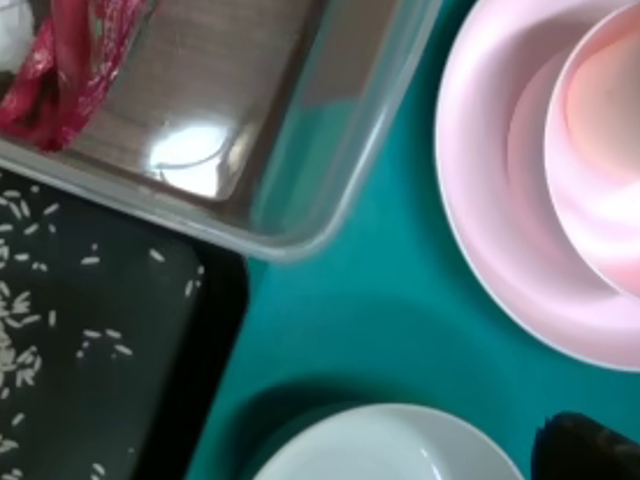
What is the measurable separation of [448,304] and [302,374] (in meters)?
0.07

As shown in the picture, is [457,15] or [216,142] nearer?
[216,142]

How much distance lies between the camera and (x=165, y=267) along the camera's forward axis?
0.983 feet

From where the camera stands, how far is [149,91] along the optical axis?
29.3cm

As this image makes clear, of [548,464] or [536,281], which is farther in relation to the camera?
[536,281]

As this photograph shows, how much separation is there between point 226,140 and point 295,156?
44mm

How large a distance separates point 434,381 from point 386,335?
0.097 ft

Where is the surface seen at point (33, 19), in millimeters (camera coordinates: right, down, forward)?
(-107, -83, 264)

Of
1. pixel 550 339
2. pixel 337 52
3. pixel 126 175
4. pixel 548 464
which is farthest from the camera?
pixel 550 339

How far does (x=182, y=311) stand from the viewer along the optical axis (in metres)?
0.30

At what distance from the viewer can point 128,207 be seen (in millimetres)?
213

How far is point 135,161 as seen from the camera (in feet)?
0.96

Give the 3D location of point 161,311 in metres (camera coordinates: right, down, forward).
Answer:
(-0.064, 0.029, 0.300)

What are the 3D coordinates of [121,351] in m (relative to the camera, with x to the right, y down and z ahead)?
(-0.079, 0.045, 0.296)

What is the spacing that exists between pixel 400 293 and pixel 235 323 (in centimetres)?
7.1

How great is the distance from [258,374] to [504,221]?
120 millimetres

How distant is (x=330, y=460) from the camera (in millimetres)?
320

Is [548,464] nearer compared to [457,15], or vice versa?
[548,464]

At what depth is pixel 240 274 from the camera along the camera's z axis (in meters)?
0.31

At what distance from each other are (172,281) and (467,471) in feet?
0.46

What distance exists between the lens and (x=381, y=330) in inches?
12.91

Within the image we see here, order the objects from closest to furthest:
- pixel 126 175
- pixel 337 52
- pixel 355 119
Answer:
1. pixel 355 119
2. pixel 337 52
3. pixel 126 175

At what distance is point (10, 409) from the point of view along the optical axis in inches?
11.16
